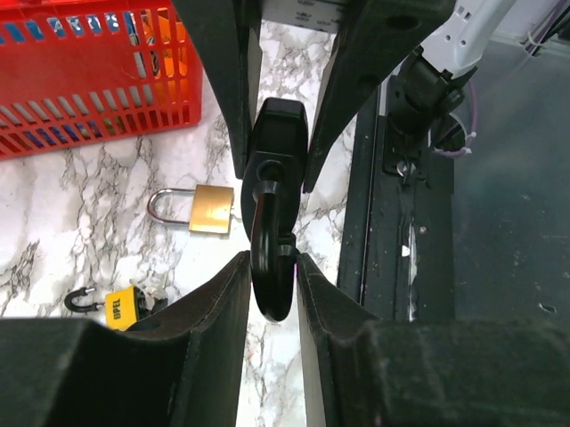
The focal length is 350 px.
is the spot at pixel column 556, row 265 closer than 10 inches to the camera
no
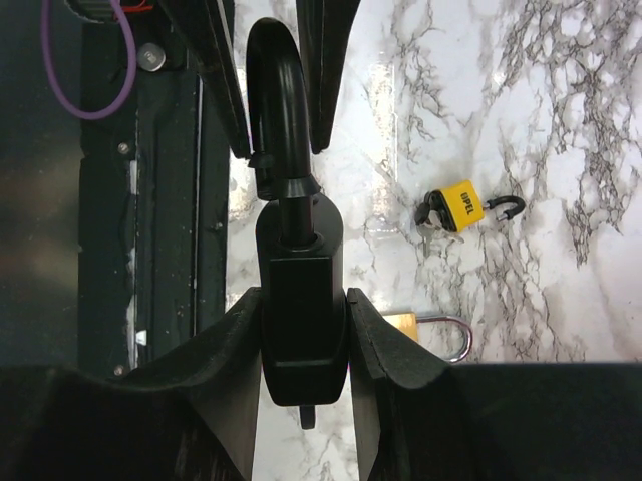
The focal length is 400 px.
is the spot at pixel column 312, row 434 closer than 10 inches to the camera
no
